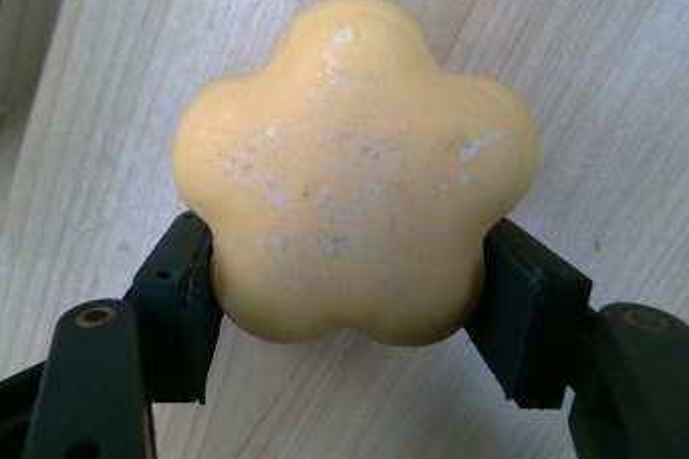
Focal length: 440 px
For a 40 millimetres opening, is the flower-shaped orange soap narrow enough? no
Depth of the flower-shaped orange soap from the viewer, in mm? 70 millimetres
